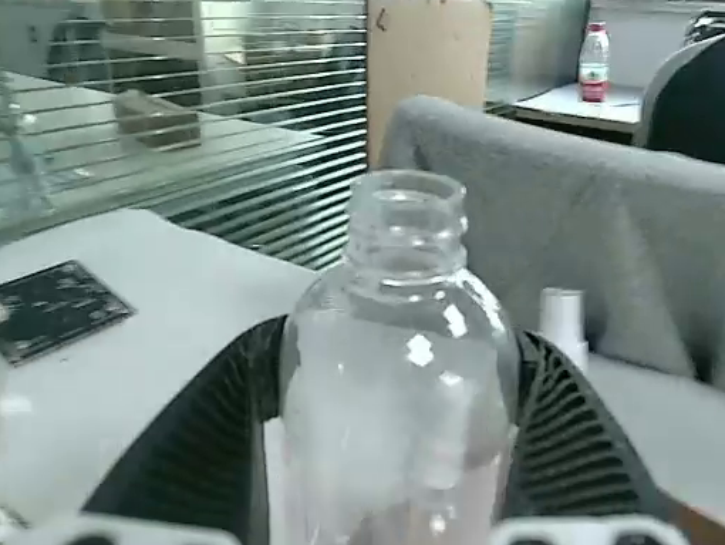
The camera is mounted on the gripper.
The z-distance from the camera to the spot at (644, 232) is 45.6cm.
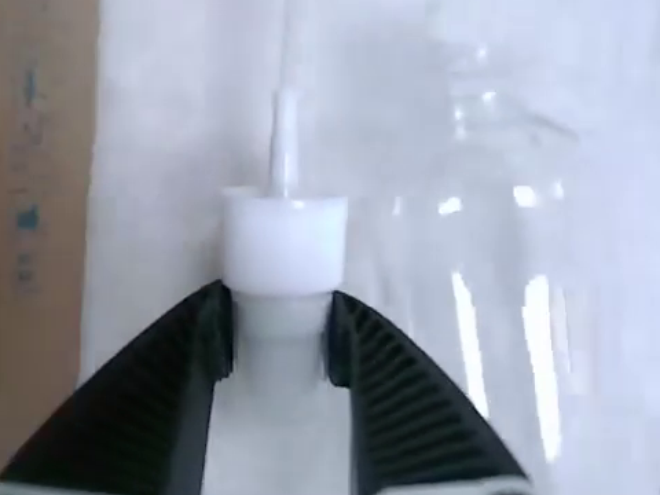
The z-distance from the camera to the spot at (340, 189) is 15.6cm.
